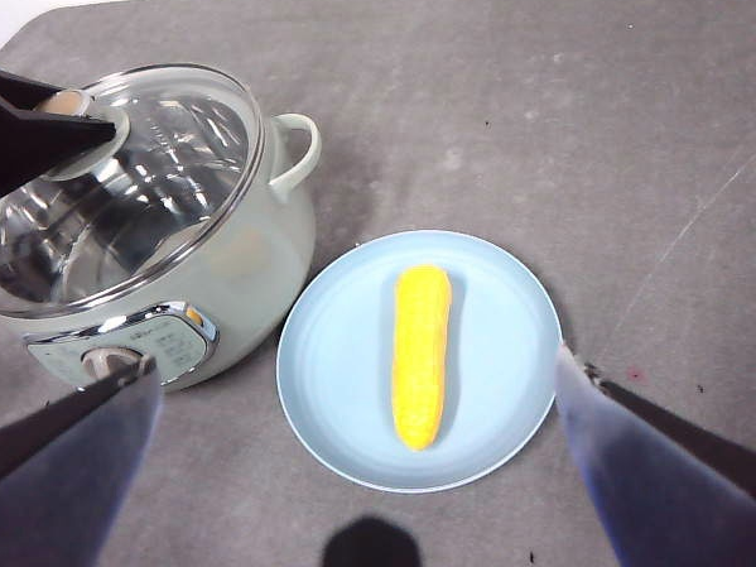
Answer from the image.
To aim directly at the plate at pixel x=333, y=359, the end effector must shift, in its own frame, down.
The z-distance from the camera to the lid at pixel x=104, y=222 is 49.6cm.
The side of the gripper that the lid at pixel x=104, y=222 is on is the left.
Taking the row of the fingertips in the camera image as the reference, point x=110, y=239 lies above it.
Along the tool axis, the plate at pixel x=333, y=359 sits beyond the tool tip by 25.7cm.
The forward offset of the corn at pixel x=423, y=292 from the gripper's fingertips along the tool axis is 25.4cm.
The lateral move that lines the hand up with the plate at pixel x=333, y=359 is 2.1cm left.
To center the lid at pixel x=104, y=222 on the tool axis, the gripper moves 22.3cm left and 7.5cm down.
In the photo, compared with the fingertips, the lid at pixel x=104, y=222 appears higher.
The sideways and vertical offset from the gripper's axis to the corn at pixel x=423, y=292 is 4.4cm right and 9.4cm down.
